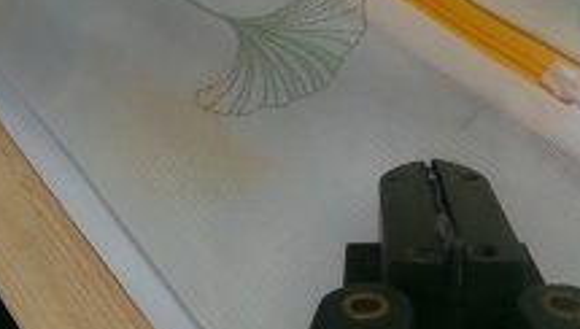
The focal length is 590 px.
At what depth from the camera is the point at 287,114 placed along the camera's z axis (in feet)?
0.489

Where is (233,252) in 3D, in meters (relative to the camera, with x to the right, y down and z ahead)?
(-0.013, 0.021, 0.140)

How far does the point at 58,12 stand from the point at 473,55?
0.130 metres

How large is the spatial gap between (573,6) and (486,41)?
0.022 meters

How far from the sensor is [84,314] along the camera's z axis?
0.555 feet

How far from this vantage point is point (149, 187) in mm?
156

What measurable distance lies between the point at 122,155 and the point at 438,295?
0.364ft

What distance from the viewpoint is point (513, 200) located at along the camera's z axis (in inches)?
4.66

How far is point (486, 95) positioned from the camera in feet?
0.424

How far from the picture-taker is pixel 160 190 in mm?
154

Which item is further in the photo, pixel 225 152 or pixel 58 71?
pixel 58 71

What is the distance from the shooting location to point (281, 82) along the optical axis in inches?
6.03

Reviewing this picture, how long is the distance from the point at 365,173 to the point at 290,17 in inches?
2.03

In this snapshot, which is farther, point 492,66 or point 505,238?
point 492,66

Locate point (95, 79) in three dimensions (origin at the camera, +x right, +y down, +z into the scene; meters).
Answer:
(-0.054, -0.024, 0.176)

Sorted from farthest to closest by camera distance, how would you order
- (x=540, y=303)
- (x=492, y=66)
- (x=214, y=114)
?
(x=214, y=114)
(x=492, y=66)
(x=540, y=303)

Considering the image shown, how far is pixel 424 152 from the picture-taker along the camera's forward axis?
132 millimetres

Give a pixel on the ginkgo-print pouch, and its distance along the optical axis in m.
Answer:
(254, 111), 0.153 m
